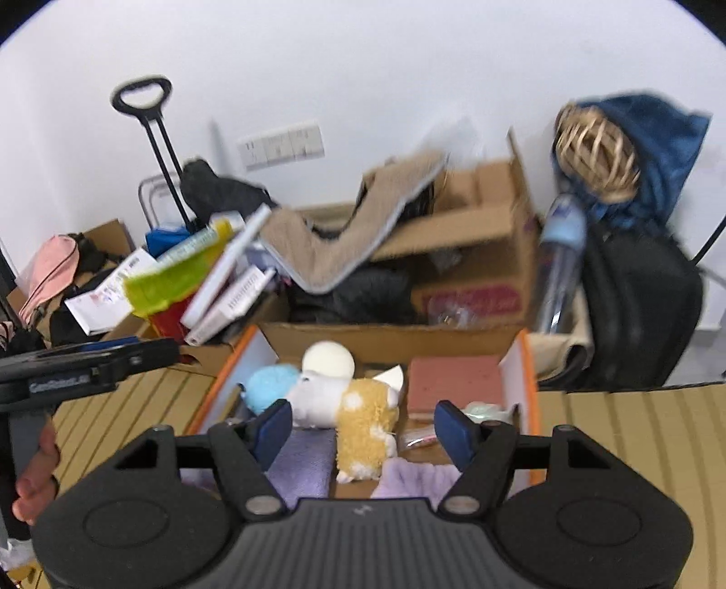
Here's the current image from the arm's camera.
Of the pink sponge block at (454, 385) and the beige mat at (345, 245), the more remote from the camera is the beige mat.
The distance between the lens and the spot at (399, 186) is 19.7 inches.
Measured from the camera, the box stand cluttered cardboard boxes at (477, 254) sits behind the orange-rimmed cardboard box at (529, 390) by 7.4 inches.
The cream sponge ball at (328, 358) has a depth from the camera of 14.7 inches.
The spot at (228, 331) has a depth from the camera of 16.1 inches.
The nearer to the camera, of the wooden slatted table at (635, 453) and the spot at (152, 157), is the wooden slatted table at (635, 453).
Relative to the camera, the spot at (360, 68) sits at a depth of 24.5 inches.
